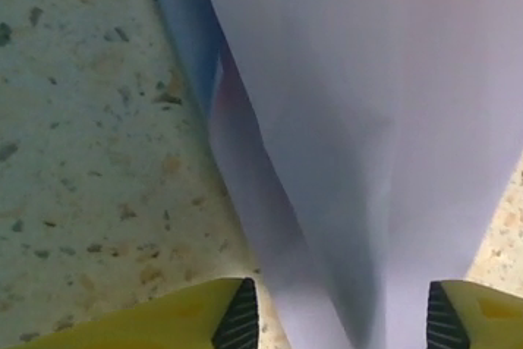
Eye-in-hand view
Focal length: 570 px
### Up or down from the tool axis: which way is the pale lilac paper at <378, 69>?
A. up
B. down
A.

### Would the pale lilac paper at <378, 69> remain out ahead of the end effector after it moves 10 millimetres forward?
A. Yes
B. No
A.

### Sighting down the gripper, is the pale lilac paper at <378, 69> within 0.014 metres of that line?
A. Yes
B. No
B.

